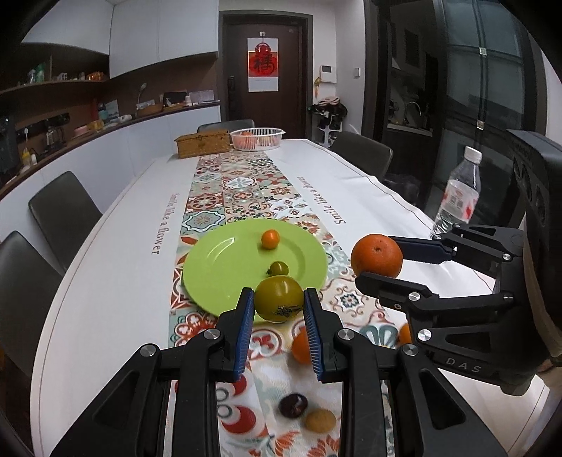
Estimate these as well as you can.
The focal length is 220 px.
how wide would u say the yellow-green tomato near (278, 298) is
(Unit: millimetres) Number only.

28

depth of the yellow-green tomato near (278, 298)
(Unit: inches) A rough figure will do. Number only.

4

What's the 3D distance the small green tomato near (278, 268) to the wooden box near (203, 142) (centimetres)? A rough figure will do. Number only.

83

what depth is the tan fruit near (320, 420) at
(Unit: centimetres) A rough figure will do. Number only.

14

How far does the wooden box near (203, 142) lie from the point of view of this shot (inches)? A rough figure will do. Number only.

35

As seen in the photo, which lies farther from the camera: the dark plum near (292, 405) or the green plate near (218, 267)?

green plate

